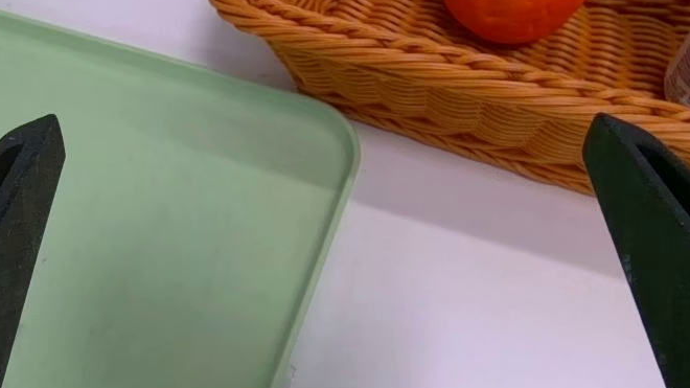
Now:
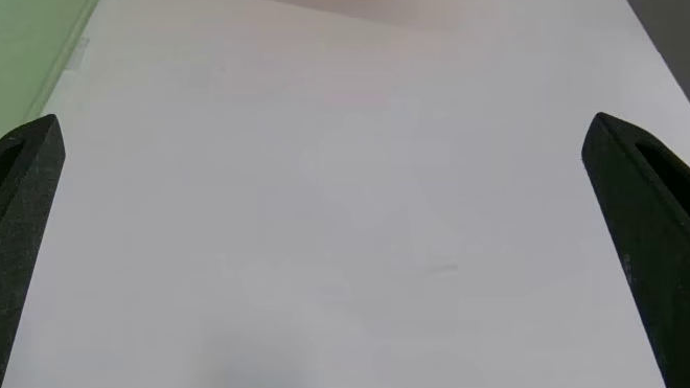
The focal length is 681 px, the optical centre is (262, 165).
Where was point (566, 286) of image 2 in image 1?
out of view
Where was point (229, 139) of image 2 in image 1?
out of view
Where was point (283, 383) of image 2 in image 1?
out of view
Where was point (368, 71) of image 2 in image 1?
out of view
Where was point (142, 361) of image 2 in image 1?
out of view
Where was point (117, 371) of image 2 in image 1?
out of view
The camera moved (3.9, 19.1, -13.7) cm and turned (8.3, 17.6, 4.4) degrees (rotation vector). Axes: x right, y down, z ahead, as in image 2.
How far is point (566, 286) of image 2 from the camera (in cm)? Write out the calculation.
Same point in image 1: out of view, so can't triangulate
Depth by eye ≈ 31.9 cm
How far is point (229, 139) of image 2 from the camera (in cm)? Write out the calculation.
Same point in image 1: out of view, so can't triangulate
Depth by eye ≈ 34.6 cm
